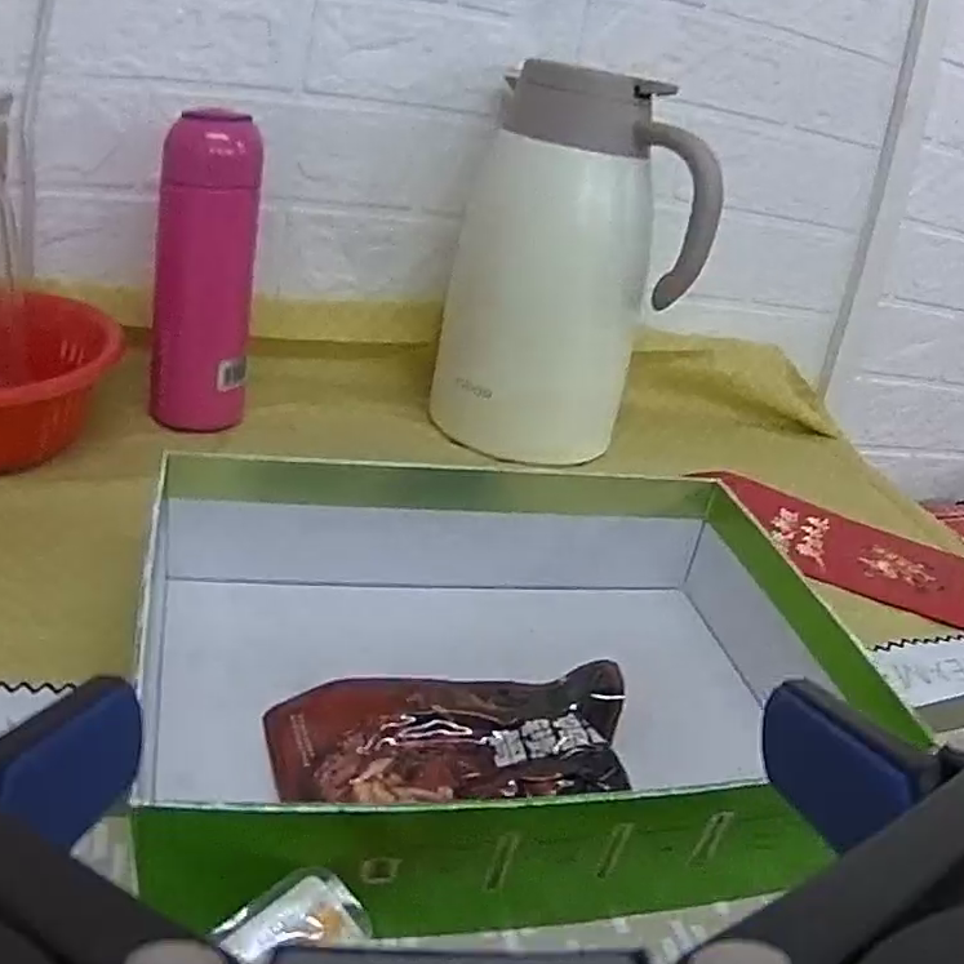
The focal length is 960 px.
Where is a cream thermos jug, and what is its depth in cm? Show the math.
Position in the image: (556, 280)
Edge pixels: (458, 232), (677, 301)
Size in pixels = √((677 − 458)² + (301 − 232)²) = 230 px
Actual size ≈ 14.7 cm
Depth = focal length × actual size ÷ size in pixels = 960 × 14.7 ÷ 230 = 61.4 cm
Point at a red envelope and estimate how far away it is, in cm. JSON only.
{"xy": [873, 558], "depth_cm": 58.0}
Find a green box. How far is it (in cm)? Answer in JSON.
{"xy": [485, 854], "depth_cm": 27.1}
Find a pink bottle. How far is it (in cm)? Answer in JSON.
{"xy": [208, 274], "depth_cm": 55.4}
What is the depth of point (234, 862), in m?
0.253
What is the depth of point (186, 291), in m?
0.557
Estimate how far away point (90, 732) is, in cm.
11.8
